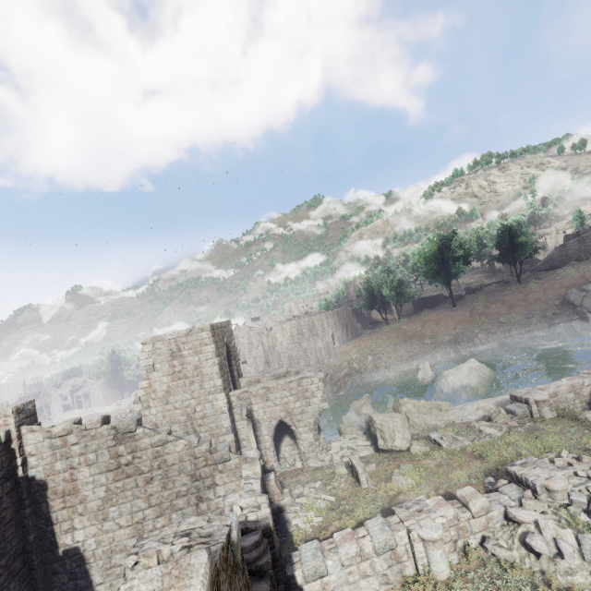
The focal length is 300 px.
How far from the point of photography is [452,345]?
133ft

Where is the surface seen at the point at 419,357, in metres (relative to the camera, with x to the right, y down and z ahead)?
(16.83, 8.44, 40.03)

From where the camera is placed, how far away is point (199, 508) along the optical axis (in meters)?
12.9

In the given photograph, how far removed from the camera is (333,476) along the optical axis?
51.2 ft

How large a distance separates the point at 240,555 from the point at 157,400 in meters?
15.0

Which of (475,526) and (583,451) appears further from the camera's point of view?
(583,451)

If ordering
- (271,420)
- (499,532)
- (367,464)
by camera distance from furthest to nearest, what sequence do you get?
(271,420), (367,464), (499,532)

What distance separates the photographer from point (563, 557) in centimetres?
811

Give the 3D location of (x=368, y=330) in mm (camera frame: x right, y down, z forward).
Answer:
(14798, 6980, 59562)

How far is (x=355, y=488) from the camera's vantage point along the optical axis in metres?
14.0

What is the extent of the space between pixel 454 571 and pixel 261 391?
12346 mm

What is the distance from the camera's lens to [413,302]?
60.2m

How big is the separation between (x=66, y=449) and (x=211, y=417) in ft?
23.0

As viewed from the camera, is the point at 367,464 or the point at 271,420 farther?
the point at 271,420

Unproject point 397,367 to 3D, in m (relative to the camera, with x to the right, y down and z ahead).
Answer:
(13.49, 9.58, 39.06)

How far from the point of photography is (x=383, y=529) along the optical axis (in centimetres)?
934

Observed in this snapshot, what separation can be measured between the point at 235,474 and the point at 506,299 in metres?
45.9

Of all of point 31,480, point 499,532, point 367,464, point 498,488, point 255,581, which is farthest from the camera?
point 367,464

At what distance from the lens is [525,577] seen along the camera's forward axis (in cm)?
816

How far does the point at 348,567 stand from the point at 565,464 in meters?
9.04

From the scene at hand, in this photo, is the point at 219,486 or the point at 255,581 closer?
the point at 255,581

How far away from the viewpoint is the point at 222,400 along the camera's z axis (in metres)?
17.7

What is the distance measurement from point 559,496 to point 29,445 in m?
19.7
